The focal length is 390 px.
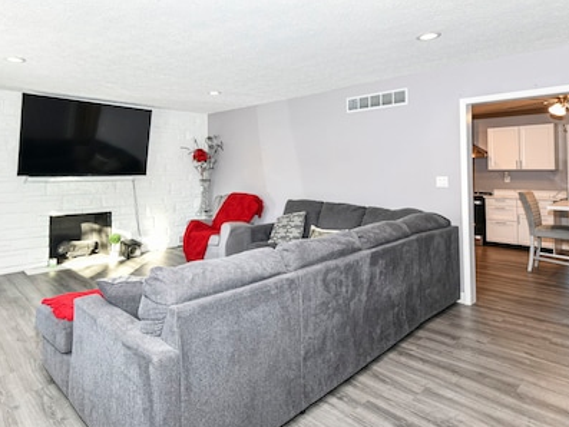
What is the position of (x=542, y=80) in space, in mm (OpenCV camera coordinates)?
(2206, -1174, 3591)

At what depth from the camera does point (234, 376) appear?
1.79m

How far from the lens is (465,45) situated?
331 cm

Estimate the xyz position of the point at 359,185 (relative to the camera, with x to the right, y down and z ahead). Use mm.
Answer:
(857, -358, 4789)

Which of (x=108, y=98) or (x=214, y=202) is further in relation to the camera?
(x=214, y=202)

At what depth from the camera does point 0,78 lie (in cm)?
367

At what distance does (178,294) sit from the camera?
5.37ft

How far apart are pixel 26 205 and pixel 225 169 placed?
9.81ft

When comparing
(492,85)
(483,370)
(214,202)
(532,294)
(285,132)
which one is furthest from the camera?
(214,202)

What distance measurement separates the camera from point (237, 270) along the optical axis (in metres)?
1.89

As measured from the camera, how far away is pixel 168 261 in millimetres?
5420

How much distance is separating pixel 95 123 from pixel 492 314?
16.3ft

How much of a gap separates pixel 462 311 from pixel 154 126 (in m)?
4.76

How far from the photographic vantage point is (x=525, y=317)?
3.85m

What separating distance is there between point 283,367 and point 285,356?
56 millimetres

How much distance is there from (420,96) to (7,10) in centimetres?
379

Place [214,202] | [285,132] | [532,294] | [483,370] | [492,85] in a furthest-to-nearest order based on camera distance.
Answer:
[214,202]
[285,132]
[532,294]
[492,85]
[483,370]

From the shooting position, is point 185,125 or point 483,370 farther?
point 185,125

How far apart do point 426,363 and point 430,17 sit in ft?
7.73

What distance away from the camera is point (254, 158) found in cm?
588

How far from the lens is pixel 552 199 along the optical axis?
666 cm

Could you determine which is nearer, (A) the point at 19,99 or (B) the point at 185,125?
(A) the point at 19,99

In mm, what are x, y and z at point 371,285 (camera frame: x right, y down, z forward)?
(558, 467, 2743)
